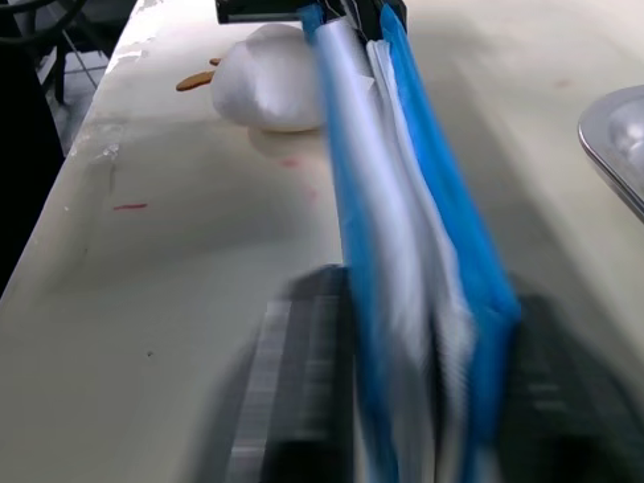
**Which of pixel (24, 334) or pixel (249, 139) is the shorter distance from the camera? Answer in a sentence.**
Pixel (24, 334) sits closer.

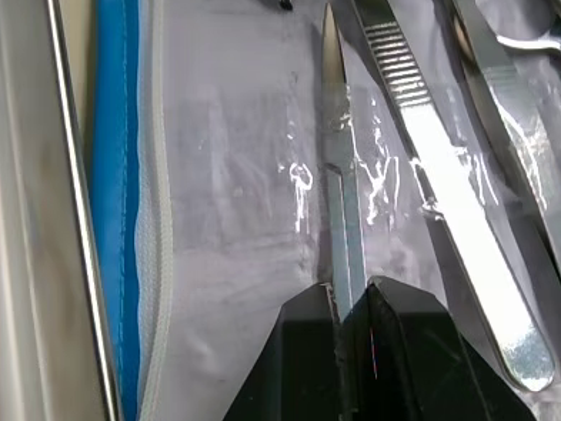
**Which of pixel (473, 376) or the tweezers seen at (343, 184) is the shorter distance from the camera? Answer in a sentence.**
Pixel (473, 376) sits closer.

